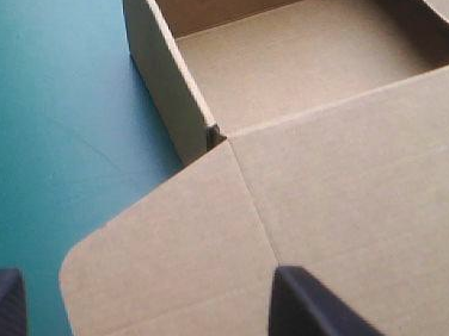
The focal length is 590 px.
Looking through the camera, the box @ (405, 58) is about 41.3 cm away.
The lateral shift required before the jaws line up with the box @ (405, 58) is 18.2 cm right.
